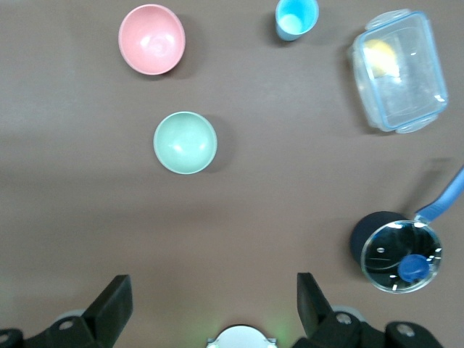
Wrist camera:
Is the green bowl's width bigger than 33 cm? (yes/no)
No
